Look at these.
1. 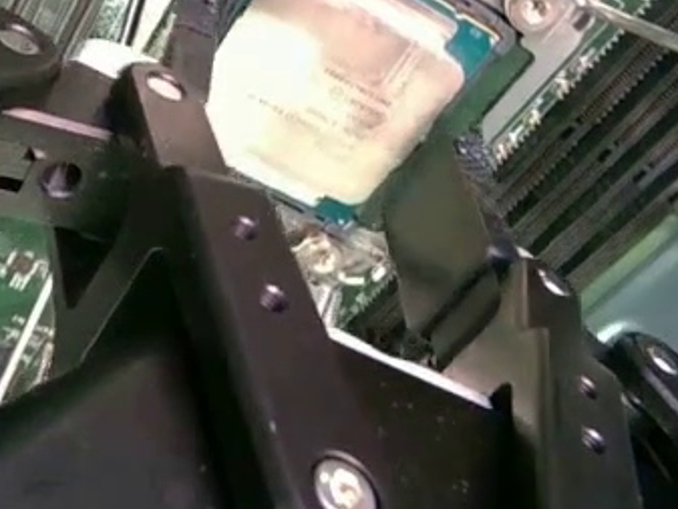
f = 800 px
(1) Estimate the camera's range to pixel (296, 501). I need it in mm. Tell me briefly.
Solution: Estimated at 61 millimetres.
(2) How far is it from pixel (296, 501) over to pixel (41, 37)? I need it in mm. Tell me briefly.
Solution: Estimated: 71 millimetres.
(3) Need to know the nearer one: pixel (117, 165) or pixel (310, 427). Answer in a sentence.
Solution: Pixel (310, 427) is closest.
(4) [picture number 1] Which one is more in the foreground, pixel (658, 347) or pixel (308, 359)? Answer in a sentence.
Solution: That would be pixel (308, 359).
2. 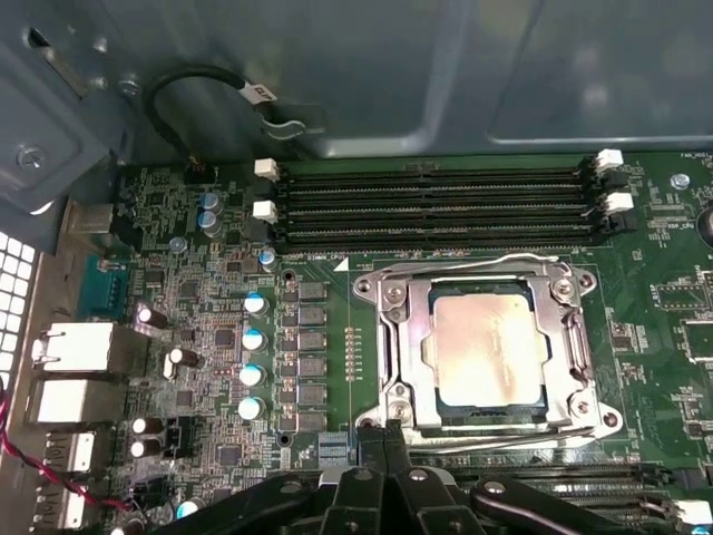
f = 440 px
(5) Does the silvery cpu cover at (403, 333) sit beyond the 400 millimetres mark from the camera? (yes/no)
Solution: no
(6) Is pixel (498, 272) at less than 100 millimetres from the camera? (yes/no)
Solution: no
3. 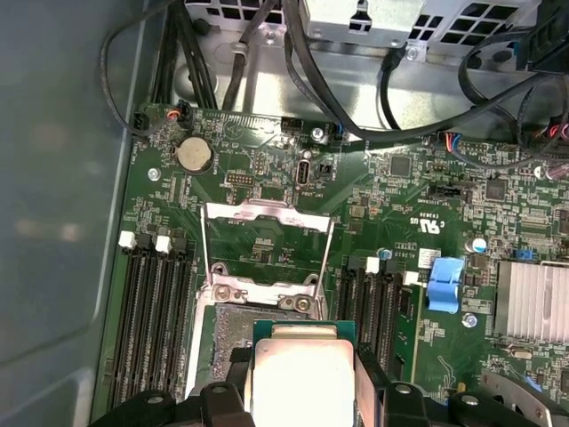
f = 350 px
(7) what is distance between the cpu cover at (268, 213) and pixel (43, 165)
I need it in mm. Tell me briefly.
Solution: About 111 millimetres apart.
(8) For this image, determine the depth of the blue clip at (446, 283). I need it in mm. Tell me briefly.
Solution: Estimated at 201 millimetres.
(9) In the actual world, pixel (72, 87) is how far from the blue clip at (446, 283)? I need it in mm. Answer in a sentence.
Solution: I get 216 millimetres.
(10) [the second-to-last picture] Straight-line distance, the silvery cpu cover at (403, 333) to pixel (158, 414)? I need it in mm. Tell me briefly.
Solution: Approximately 102 millimetres.
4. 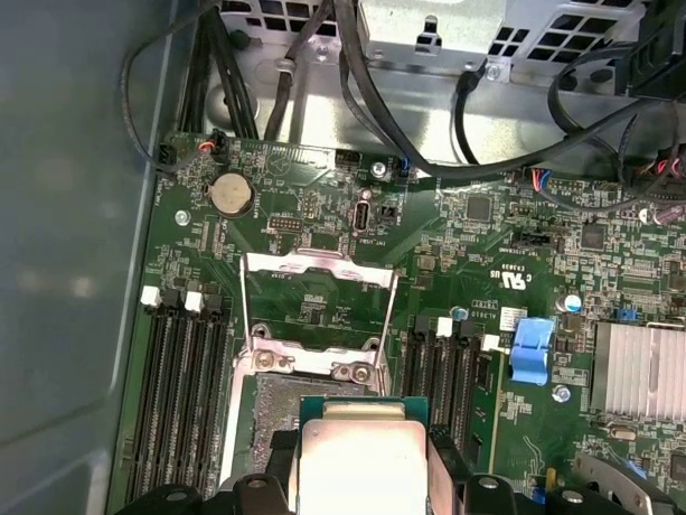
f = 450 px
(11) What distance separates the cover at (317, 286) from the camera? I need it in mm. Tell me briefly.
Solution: About 218 millimetres from the camera.
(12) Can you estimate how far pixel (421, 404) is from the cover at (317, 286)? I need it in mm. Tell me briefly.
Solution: ~85 millimetres
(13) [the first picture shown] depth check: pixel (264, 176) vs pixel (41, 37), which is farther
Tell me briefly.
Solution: pixel (264, 176)
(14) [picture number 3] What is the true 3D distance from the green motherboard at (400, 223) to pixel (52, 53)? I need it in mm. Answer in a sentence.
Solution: That's roughly 190 millimetres.
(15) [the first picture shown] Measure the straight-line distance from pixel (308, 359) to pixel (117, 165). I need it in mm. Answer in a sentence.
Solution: They're about 42 millimetres apart.
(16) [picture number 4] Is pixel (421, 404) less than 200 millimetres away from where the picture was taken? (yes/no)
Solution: yes
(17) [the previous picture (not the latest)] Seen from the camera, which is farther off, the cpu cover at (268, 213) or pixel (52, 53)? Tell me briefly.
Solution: Farther: the cpu cover at (268, 213)
